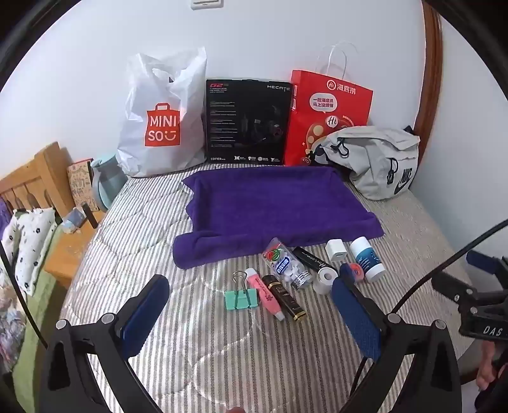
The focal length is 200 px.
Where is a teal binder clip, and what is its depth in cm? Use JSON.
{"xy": [246, 299], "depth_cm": 23.8}
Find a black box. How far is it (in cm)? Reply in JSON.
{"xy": [247, 112], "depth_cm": 42.8}
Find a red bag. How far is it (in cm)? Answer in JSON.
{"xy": [327, 105], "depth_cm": 39.5}
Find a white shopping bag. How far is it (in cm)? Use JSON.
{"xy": [161, 135], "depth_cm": 37.8}
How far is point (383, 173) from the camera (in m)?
0.384
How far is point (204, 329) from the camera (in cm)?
21.2
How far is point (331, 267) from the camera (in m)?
0.281
